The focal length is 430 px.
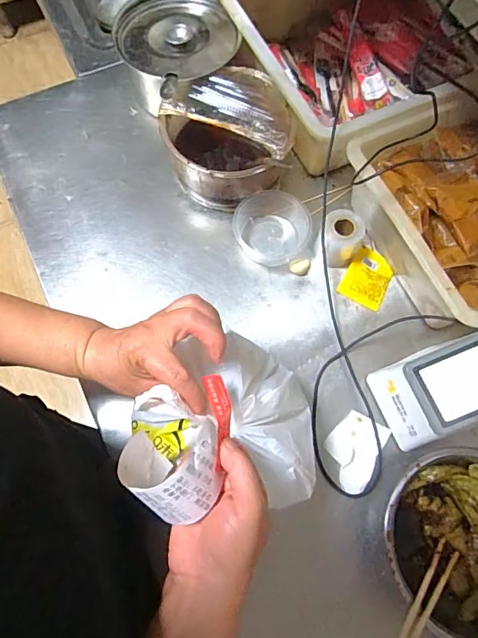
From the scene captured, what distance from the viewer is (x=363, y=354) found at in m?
0.572

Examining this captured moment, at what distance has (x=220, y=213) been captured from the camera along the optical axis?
0.632 meters

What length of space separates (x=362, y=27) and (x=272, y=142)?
338mm

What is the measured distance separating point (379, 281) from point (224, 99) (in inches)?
12.76

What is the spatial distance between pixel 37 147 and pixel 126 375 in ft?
1.581

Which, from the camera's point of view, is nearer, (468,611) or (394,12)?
(468,611)

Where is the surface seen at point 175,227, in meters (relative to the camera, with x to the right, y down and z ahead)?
(-0.091, -0.132, 0.624)

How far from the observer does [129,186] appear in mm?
642

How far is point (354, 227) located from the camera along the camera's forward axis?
1.838 ft

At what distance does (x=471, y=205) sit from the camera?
510mm

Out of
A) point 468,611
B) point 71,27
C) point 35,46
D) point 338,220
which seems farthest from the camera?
point 35,46

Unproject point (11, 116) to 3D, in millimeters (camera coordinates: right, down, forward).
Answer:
(-352, -314, 674)

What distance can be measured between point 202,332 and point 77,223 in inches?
15.16

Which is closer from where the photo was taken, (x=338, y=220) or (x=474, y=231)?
(x=474, y=231)

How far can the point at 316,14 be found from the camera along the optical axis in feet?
2.392

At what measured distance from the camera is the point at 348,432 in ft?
1.743

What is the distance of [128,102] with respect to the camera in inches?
26.93

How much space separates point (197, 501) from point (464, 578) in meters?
0.345

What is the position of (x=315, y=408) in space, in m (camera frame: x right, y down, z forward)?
(0.096, 0.113, 0.547)

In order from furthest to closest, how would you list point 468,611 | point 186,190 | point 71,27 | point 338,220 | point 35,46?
1. point 35,46
2. point 71,27
3. point 186,190
4. point 338,220
5. point 468,611

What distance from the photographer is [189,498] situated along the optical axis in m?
0.317
